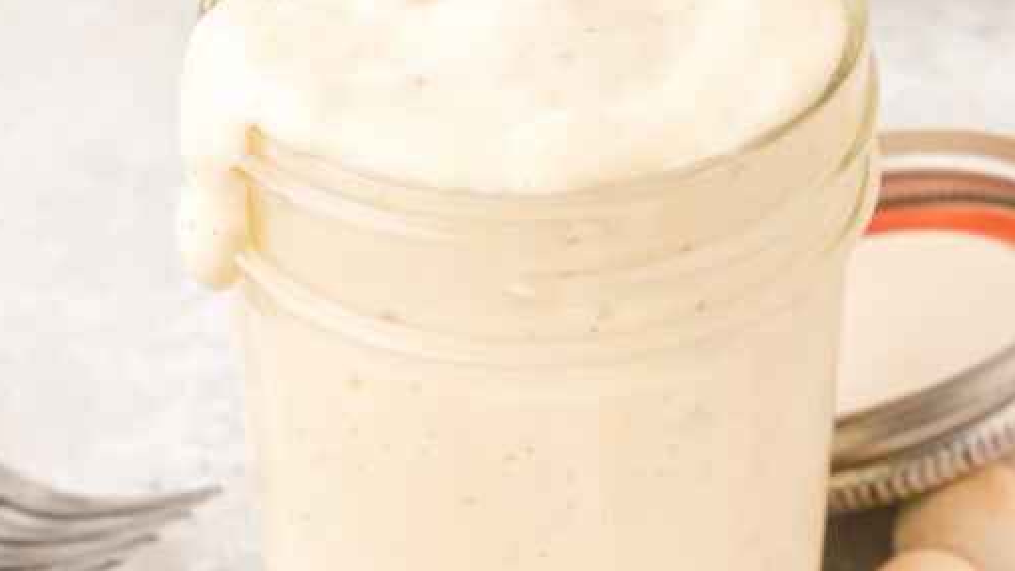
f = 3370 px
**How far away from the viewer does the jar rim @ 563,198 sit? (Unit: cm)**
34.3

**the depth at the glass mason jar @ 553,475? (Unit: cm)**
36.4

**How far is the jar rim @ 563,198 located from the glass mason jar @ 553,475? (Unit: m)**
0.036

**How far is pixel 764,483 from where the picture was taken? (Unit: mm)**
379

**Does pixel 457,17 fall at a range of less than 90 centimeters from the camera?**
Yep

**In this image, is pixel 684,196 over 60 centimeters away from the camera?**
Nope

